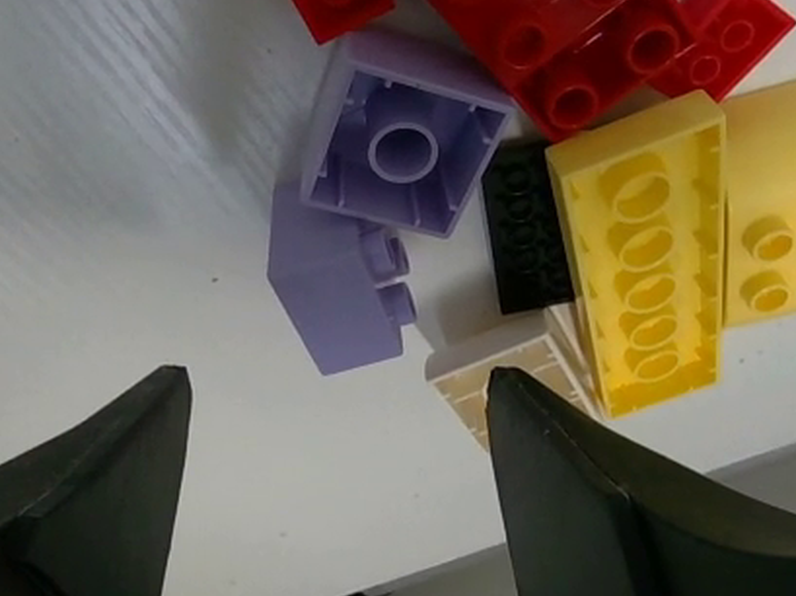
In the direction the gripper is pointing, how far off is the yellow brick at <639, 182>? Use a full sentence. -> Along the gripper's pointing direction, the yellow brick at <639, 182> lies ahead of the fingertips by 1.2in.
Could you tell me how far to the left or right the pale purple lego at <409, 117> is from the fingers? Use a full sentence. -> Measured sideways from the fingers, the position of the pale purple lego at <409, 117> is 0.6in right.
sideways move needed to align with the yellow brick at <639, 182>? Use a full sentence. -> To be in line with the yellow brick at <639, 182>, the fingertips should slide 2.4in right.
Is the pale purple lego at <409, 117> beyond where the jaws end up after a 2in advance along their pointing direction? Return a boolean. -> False
